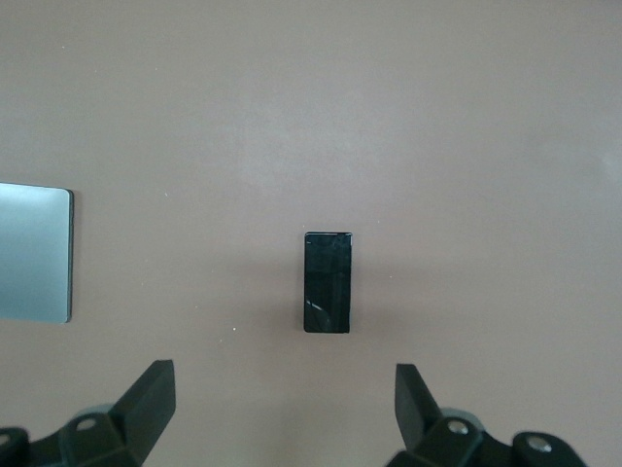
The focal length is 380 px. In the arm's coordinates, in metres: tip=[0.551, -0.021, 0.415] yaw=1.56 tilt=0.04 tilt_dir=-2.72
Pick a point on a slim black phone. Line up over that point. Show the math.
Slim black phone: at (327, 248)
Spot straight below the gripper: (308, 252)
Gap right in the image ≈ 0.028 m
Gap up in the image ≈ 0.006 m
Image right, in the arm's axes = (cos(yaw), sin(yaw)) = (cos(1.56), sin(1.56)) = (0.011, 1.000)
Image up, in the arm's axes = (-sin(yaw), cos(yaw)) = (-1.000, 0.011)
Move = gap right × image right + gap up × image up = 0.028 × (0.011, 1.000) + 0.006 × (-1.000, 0.011) = (-0.006, 0.028) m
Goal = tip + move = (0.551, -0.021) + (-0.006, 0.028) = (0.545, 0.007) m
Length of the move = √((-0.006)² + 0.028²) = 0.029 m
Lined up before the move (within 0.02 m)? 0.029 ≥ 0.02, so no
